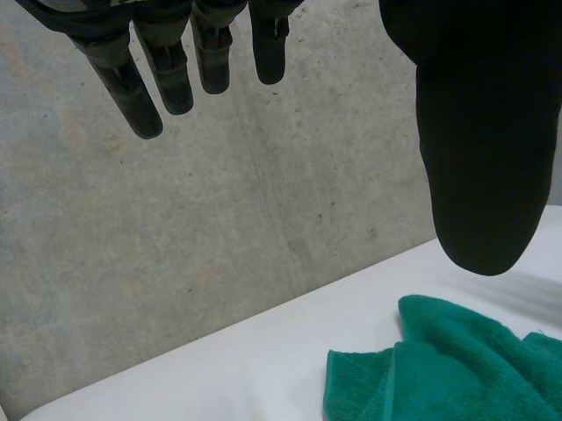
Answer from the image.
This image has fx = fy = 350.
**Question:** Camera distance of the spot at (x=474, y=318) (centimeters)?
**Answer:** 41.7 centimeters

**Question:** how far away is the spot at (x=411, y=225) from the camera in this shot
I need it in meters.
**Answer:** 0.821 meters

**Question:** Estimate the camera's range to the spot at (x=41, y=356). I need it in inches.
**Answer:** 24.1 inches

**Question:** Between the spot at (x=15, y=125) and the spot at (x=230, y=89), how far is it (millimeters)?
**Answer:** 371 millimeters

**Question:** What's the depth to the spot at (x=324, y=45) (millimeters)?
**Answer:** 721 millimeters

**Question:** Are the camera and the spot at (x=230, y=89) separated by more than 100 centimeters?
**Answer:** No

